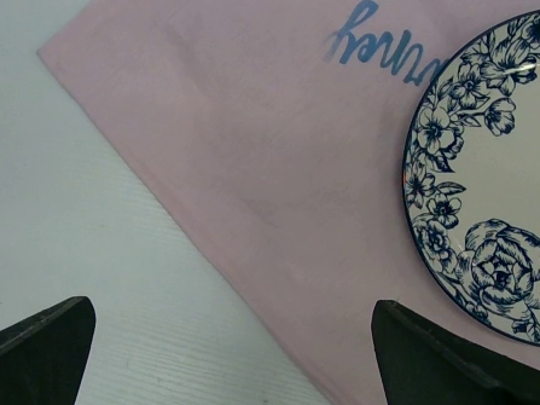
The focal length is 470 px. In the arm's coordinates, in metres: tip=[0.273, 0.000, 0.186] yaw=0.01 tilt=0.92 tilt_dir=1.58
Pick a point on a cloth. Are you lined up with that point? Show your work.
Cloth: at (215, 68)
Going straight down, the gripper lands at: (243, 288)
Offset right in the picture ≈ -0.020 m
Offset up in the picture ≈ 0.149 m
Picture right, in the arm's axes = (cos(yaw), sin(yaw)) = (cos(0.01), sin(0.01)) = (1.000, 0.010)
Picture up, in the arm's axes = (-sin(yaw), cos(yaw)) = (-0.010, 1.000)
Move = offset right × picture right + offset up × picture up = -0.020 × (1.000, 0.010) + 0.149 × (-0.010, 1.000) = (-0.021, 0.149) m
New position = tip + move = (0.273, 0.000) + (-0.021, 0.149) = (0.252, 0.149) m
Length of the move = √((-0.021)² + 0.149²) = 0.150 m
Lined up (within 0.02 m)? 0.150 ≥ 0.02, so no
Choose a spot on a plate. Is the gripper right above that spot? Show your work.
Plate: at (522, 162)
Going straight down, the gripper lands at: (243, 288)
Offset right in the picture ≈ 0.185 m
Offset up in the picture ≈ 0.083 m
Picture right, in the arm's axes = (cos(yaw), sin(yaw)) = (cos(0.01), sin(0.01)) = (1.000, 0.010)
Picture up, in the arm's axes = (-sin(yaw), cos(yaw)) = (-0.010, 1.000)
Move = offset right × picture right + offset up × picture up = 0.185 × (1.000, 0.010) + 0.083 × (-0.010, 1.000) = (0.184, 0.085) m
New position = tip + move = (0.273, 0.000) + (0.184, 0.085) = (0.457, 0.085) m
Length of the move = √(0.184² + 0.085²) = 0.203 m
Lined up (within 0.02 m)? 0.203 ≥ 0.02, so no
